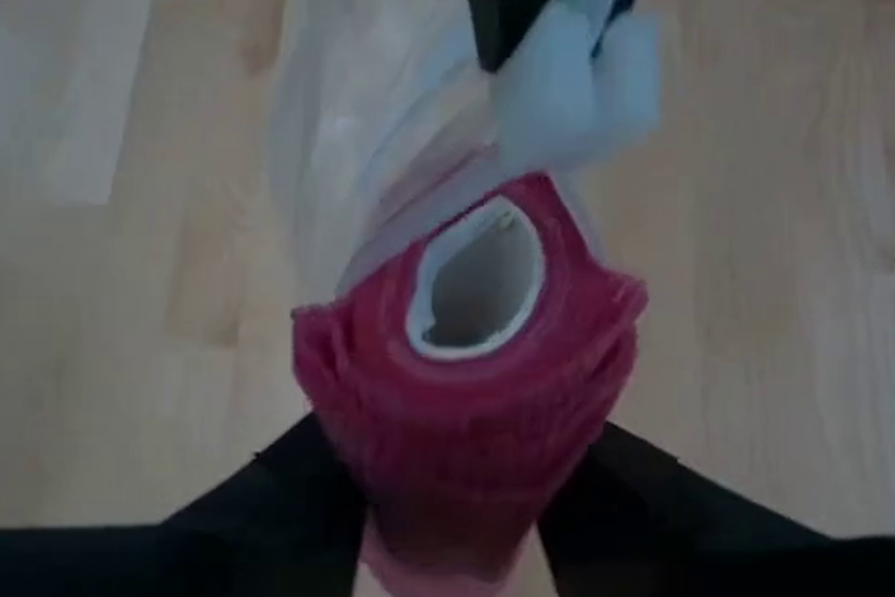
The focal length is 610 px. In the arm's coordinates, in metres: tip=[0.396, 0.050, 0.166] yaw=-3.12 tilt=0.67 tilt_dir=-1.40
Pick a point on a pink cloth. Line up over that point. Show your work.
Pink cloth: at (464, 434)
Where the gripper would land: (443, 408)
Error right in the picture ~ 0.004 m
Error up in the picture ~ -0.008 m
Picture right, in the arm's axes = (cos(yaw), sin(yaw)) = (cos(-3.12), sin(-3.12)) = (-1.000, -0.022)
Picture up, in the arm's axes = (-sin(yaw), cos(yaw)) = (0.022, -1.000)
Move = error right * picture right + error up * picture up = 0.004 * (-1.000, -0.022) + (-0.008) * (0.022, -1.000) = (-0.004, 0.008) m
Goal = tip + move = (0.396, 0.050) + (-0.004, 0.008) = (0.392, 0.058) m
Length of the move = sqrt((-0.004)**2 + 0.008**2) = 0.009 m
Lined up before the move (within 0.02 m)? 0.009 < 0.02, so yes
